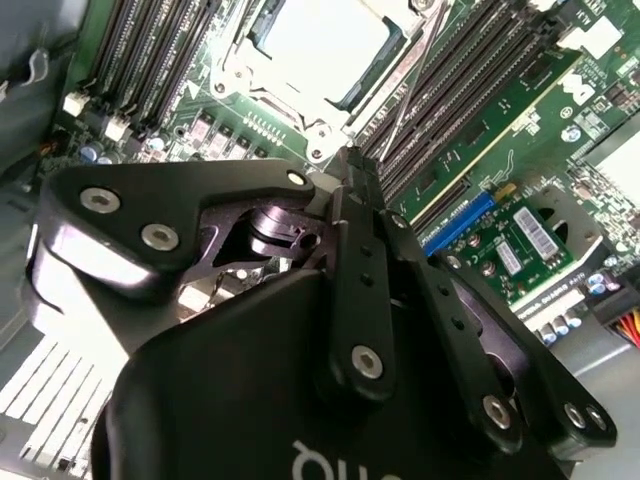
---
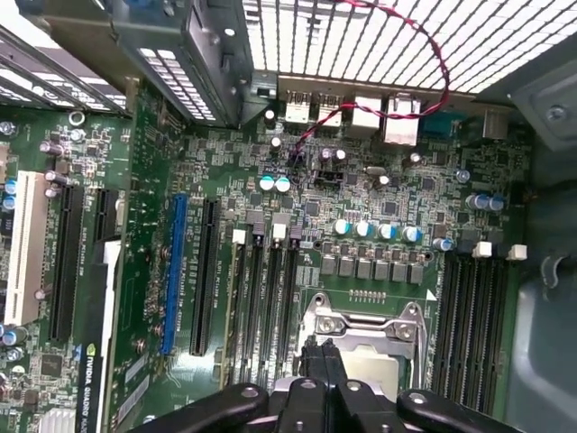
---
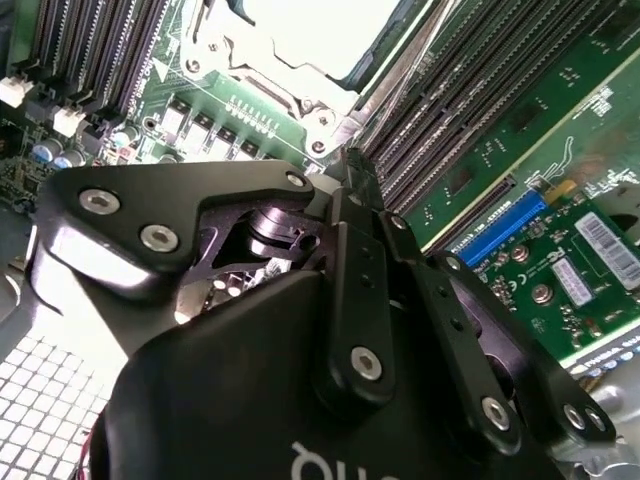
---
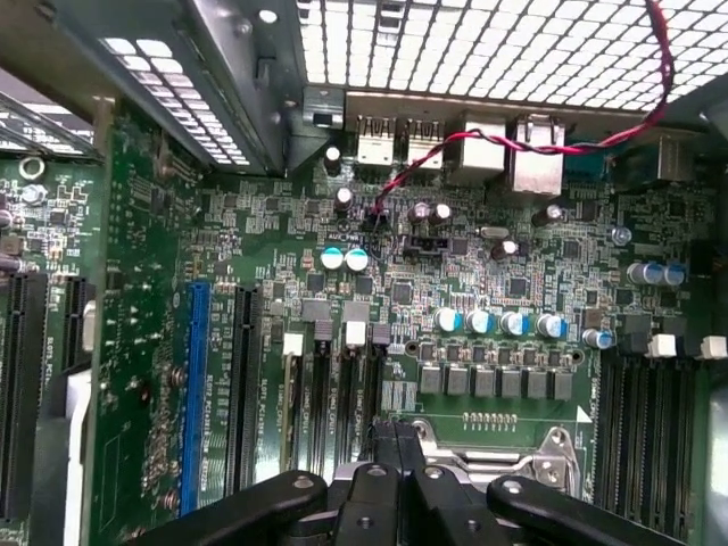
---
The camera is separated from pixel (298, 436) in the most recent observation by 16.9 cm.
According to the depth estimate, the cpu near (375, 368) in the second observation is 20.4 cm from the camera.
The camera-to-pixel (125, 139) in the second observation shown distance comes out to 20.8 cm.
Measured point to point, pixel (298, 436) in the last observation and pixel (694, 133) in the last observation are 17.6 cm apart.
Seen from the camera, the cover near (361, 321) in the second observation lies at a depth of 20.7 cm.
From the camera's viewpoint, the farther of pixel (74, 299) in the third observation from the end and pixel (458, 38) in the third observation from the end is pixel (74, 299) in the third observation from the end.
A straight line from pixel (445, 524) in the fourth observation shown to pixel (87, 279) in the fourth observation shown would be 14.5 cm long.
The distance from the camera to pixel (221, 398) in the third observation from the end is 9.9 cm.
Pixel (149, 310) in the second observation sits 17.1 cm from the camera.
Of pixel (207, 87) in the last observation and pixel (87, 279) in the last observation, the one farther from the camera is pixel (87, 279) in the last observation.
